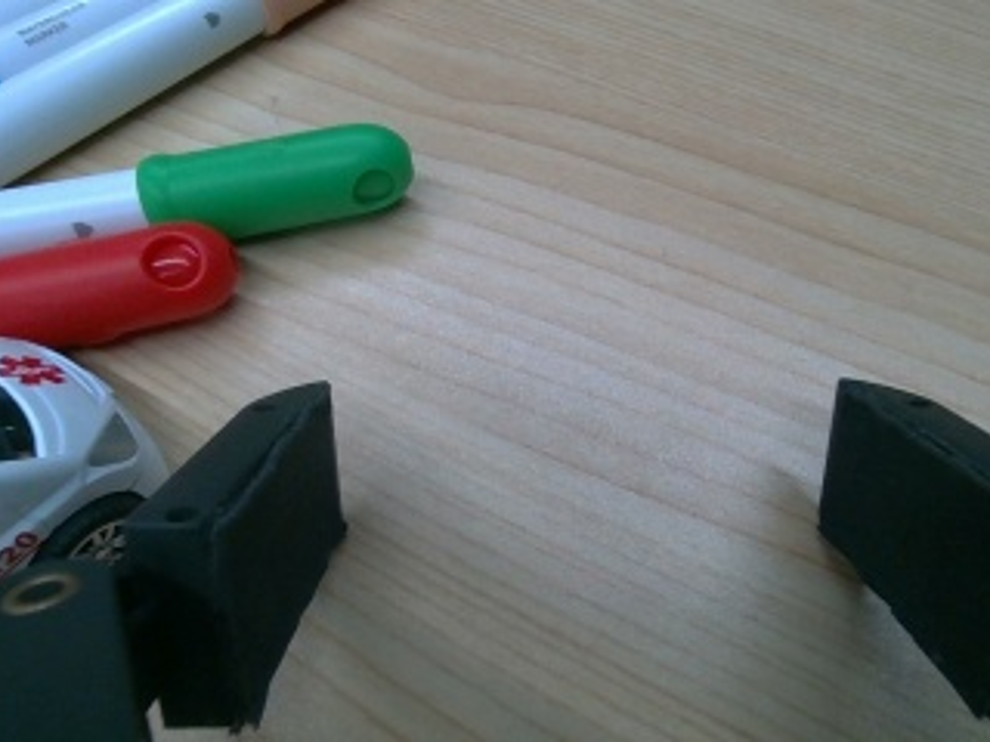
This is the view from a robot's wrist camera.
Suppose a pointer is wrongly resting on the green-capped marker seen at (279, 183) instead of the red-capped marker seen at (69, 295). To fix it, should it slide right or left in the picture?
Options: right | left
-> left
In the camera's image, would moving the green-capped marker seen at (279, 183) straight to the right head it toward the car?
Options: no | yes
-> no
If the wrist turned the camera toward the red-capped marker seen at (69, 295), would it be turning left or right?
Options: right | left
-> left
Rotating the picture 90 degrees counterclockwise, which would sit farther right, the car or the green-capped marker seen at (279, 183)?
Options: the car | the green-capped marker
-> the car
